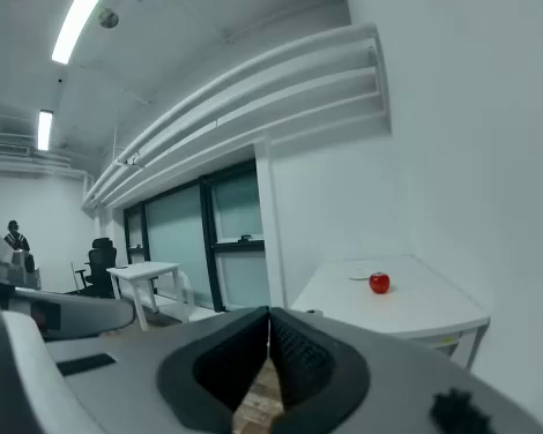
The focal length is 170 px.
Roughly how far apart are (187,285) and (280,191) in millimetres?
1965

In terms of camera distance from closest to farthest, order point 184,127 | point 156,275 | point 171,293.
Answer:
point 184,127
point 156,275
point 171,293

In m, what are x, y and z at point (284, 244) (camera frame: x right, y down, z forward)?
(0.103, 0.211, 1.333)

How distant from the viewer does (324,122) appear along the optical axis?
1.202m

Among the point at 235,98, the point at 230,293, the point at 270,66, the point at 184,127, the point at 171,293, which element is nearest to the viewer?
the point at 270,66

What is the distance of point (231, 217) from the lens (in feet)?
6.408

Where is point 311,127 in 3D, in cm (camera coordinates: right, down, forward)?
(30.7, -69.3, 124.6)

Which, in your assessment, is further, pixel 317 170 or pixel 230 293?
pixel 230 293

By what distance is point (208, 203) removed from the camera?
2.028 metres

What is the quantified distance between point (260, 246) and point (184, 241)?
4.148 feet

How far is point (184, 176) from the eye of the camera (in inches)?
77.04

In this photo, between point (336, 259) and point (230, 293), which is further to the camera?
point (230, 293)

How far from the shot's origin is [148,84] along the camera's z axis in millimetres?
1896

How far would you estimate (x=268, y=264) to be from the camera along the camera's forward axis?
1.340 metres

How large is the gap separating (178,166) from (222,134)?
0.721 m

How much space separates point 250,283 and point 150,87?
3.123 metres

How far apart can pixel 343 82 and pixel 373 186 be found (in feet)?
2.590

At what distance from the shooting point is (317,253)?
4.000ft

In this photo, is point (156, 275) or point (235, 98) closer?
point (235, 98)

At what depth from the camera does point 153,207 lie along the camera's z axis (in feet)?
8.983

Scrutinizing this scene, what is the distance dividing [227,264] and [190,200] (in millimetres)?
1031

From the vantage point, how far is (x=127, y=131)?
98.19 inches

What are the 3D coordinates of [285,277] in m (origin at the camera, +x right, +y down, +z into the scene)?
(0.114, 0.479, 1.323)
